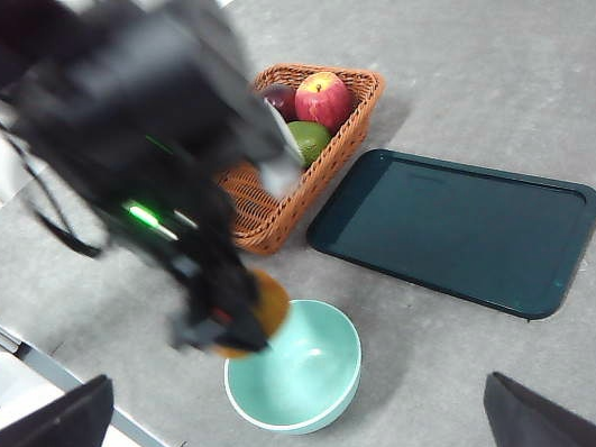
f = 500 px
If claim one is that the dark tray @ (493, 238) is narrower than the red apple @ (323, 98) and claim two is that the dark tray @ (493, 238) is wider than the red apple, which is mistaken, claim one or claim two?
claim one
If claim one is that the red apple is narrower than the dark tray @ (493, 238) and claim two is that the red apple is wider than the dark tray @ (493, 238), which is mistaken, claim two or claim one?
claim two
